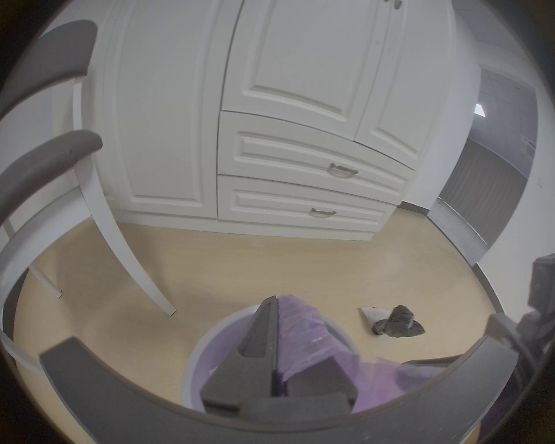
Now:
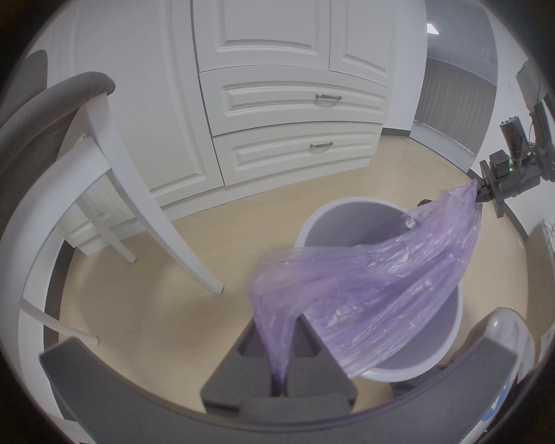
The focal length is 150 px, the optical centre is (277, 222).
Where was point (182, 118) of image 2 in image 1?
[195, 148]
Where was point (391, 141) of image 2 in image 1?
[406, 217]
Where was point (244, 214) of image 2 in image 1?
[225, 251]
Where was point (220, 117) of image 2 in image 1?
[229, 159]
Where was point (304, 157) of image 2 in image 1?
[302, 218]
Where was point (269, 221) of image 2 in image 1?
[242, 268]
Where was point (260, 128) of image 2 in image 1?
[264, 180]
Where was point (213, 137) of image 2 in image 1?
[218, 174]
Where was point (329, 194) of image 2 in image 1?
[314, 261]
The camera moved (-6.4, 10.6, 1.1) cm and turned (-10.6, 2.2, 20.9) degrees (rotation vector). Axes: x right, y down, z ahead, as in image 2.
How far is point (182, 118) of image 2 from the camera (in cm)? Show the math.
In image 1: (195, 148)
Lens distortion: too large to triangulate
Depth by eye: about 31.0 cm
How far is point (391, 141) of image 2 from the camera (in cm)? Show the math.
In image 1: (406, 217)
Lens distortion: too large to triangulate
Depth by eye: about 122.1 cm
